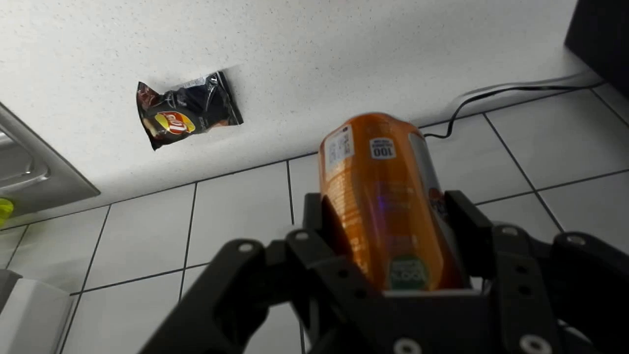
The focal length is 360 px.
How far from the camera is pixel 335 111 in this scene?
661mm

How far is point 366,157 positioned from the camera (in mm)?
145

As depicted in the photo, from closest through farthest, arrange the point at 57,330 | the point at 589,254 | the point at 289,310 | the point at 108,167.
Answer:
the point at 589,254
the point at 289,310
the point at 57,330
the point at 108,167

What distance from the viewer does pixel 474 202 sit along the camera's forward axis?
0.59m

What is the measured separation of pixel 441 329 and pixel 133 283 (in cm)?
66.8

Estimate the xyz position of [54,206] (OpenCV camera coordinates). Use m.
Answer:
(-0.571, 0.065, 0.783)

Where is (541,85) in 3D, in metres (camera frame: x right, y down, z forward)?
(0.414, -0.168, 0.665)

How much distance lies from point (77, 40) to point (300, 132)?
0.37 meters

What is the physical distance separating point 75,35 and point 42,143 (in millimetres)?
258

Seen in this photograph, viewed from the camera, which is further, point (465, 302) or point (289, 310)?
point (289, 310)

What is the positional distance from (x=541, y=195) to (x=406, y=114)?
0.26 m

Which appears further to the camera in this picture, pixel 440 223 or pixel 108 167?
pixel 108 167

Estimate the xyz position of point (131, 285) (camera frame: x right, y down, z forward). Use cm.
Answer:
(-32.5, 19.0, 63.1)

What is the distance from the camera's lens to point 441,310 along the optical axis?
9.2 centimetres

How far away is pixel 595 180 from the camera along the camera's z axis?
22.43 inches

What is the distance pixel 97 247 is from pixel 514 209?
0.76 m

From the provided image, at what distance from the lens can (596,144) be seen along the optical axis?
2.004 ft

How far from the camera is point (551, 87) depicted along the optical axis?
667mm

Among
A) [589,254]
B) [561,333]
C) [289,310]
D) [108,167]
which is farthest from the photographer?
[108,167]

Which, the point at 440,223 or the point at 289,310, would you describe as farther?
the point at 289,310

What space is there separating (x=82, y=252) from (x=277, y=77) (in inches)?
20.29

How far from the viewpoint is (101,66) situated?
553 mm

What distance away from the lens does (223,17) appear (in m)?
0.51
